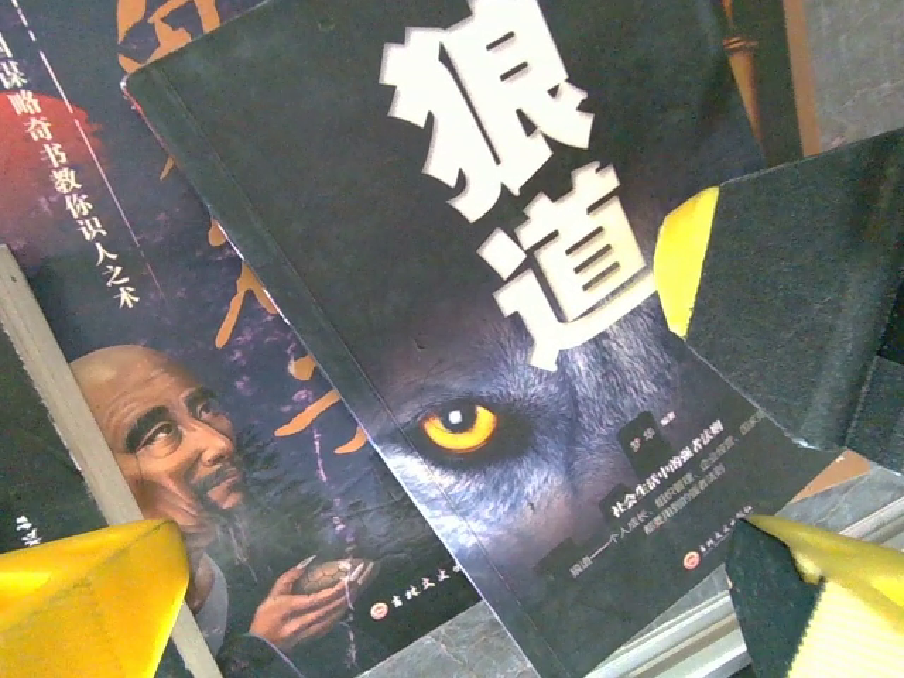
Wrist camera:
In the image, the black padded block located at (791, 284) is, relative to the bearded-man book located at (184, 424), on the right.
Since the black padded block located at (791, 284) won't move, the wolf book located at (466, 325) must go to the right in the image to meet it.
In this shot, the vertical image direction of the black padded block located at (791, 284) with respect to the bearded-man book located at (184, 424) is up.
